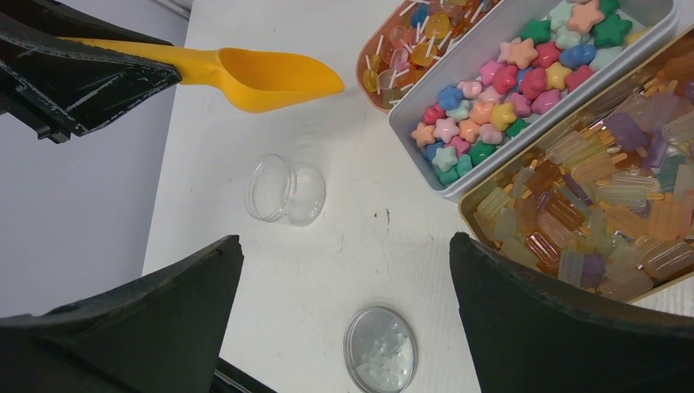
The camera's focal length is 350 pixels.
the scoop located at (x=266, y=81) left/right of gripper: left
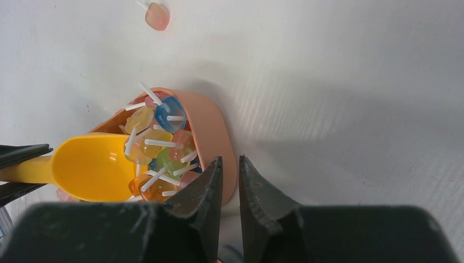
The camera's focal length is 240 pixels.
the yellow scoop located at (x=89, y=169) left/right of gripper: left
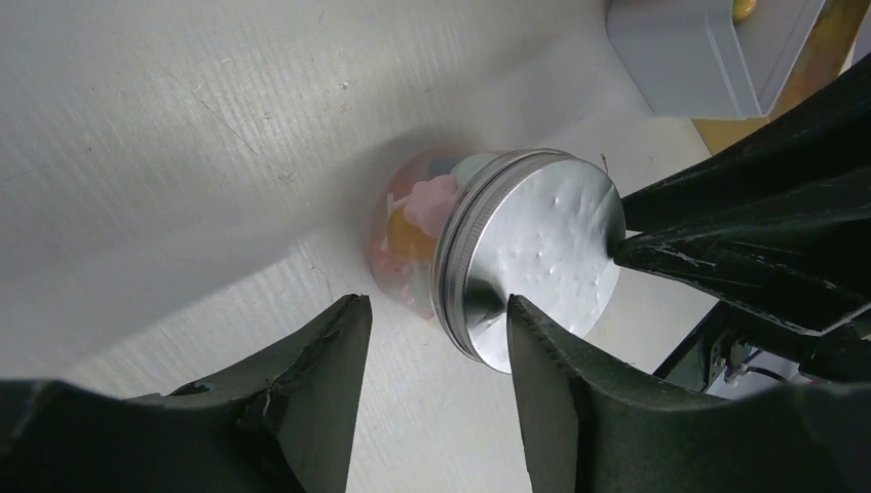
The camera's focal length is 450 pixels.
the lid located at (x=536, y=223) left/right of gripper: right
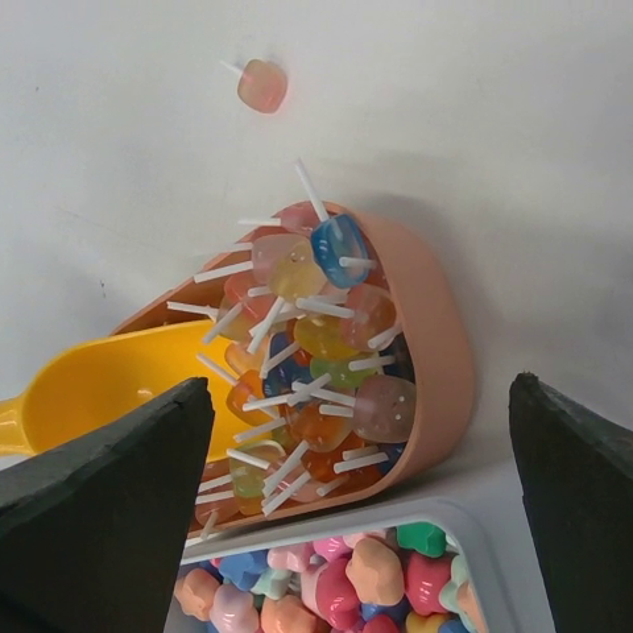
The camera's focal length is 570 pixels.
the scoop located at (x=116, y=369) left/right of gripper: left
